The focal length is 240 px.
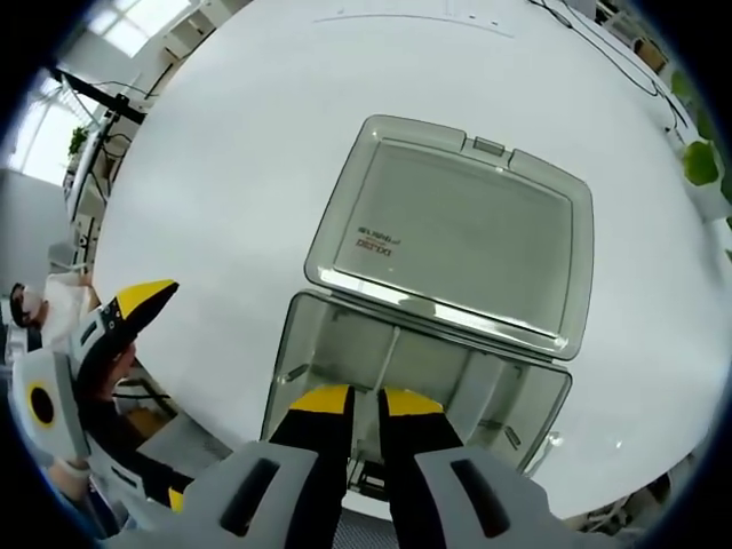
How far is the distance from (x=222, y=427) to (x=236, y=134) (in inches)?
12.12

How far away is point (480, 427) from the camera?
0.135 metres

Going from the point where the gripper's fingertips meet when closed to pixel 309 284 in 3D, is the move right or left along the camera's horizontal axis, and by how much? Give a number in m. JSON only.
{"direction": "left", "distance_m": 0.045}

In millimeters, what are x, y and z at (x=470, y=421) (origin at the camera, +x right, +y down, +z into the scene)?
(73, 100, 138)

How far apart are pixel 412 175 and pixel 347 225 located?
50mm

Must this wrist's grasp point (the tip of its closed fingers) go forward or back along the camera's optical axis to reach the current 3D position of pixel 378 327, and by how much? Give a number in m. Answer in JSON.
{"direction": "forward", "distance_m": 0.030}

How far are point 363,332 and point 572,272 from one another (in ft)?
0.468

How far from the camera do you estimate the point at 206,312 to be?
18.8 cm

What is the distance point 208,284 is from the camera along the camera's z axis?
0.189 m

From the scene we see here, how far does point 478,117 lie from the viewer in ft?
0.496

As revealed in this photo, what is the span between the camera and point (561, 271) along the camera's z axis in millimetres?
111

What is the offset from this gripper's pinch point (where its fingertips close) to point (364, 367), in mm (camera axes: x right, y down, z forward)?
(-6, -2, 30)

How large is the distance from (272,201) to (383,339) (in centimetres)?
13.7

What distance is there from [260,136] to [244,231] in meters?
0.100

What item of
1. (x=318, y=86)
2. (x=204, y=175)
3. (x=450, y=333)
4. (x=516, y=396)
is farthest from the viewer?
(x=204, y=175)

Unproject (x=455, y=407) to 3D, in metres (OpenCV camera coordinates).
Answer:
(0.061, 0.088, 0.141)

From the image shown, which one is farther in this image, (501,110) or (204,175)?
(204,175)

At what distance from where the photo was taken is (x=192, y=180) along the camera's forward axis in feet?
0.682

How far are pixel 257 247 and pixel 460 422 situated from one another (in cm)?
20.2

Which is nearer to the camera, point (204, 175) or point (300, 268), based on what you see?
point (300, 268)

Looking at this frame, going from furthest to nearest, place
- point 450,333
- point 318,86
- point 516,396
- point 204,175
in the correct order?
point 204,175, point 318,86, point 516,396, point 450,333

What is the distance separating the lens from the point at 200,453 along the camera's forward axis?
0.166m

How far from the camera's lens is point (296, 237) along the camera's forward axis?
0.173m

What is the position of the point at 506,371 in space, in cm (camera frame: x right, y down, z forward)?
(9.4, 6.2, 13.6)

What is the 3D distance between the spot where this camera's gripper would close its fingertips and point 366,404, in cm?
3.8

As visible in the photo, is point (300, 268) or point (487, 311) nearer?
point (487, 311)

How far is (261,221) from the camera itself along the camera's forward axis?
0.593ft
